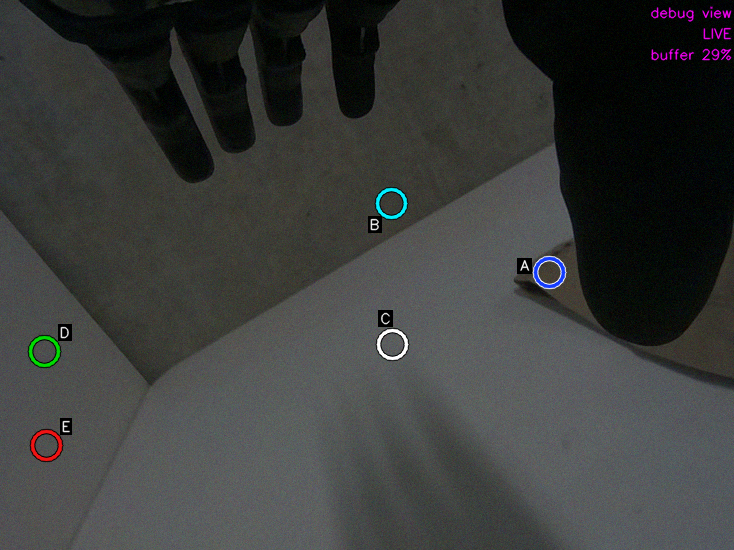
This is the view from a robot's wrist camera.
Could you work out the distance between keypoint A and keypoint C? 15.6 centimeters
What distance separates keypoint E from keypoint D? 12.5 centimeters
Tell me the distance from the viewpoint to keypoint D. 53.9 centimeters
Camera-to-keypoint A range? 37.8 centimeters
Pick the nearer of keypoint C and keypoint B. keypoint C
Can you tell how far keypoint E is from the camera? 46.8 centimeters
